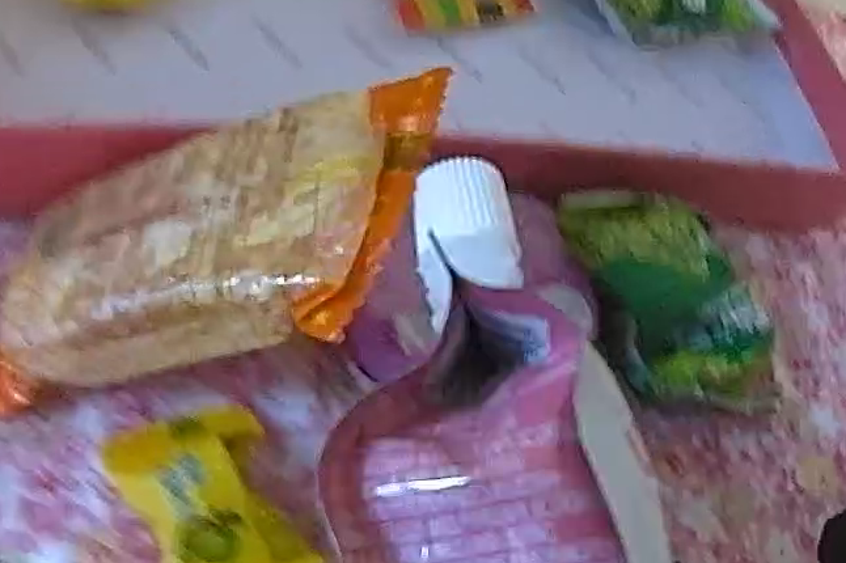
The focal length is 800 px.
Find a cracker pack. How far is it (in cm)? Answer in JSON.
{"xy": [201, 255], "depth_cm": 10.6}
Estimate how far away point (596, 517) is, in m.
0.08
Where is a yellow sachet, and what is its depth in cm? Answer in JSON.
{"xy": [207, 515], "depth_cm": 13.0}
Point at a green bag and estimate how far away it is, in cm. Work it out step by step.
Pixel: (679, 299)
Endpoints: (634, 194), (718, 410)
Size in the image = √((718 - 634)² + (410 - 194)²) = 232 px
Actual size ≈ 5.2 cm
Distance = focal length × actual size / size in the image = 800 × 5.2 / 232 = 17.9 cm
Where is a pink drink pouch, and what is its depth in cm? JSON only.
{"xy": [494, 529], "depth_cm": 7.7}
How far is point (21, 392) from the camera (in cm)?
13.8
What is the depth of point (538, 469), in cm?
7.9
